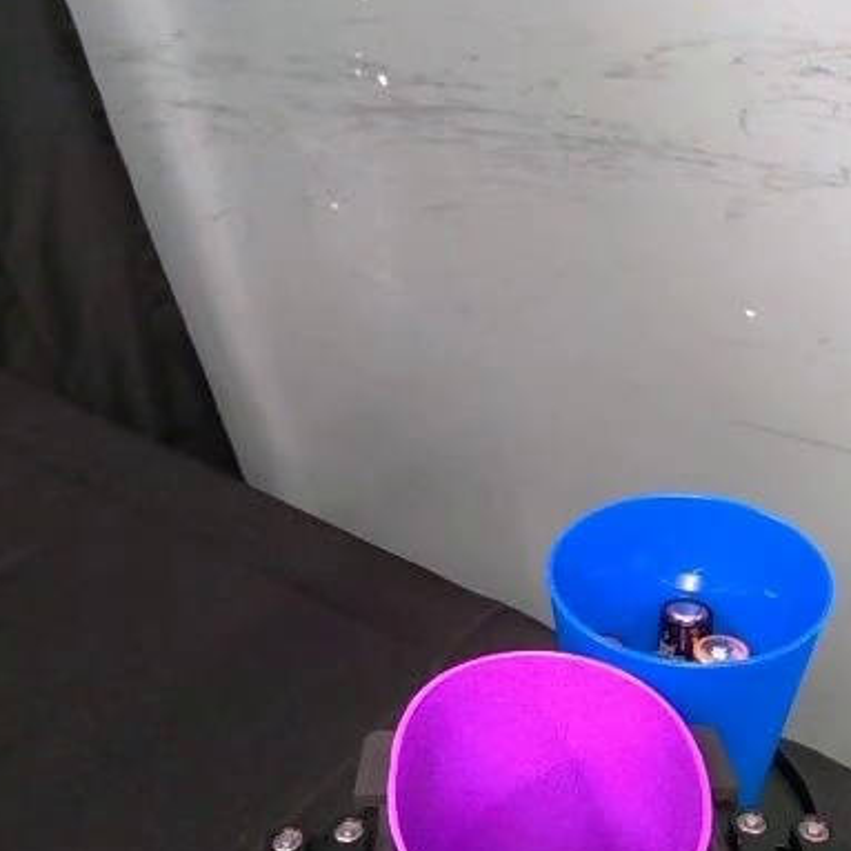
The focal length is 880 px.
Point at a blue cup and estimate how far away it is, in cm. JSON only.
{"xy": [641, 552], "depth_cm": 23.9}
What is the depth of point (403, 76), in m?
0.688
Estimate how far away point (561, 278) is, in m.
0.695
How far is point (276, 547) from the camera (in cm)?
50.9
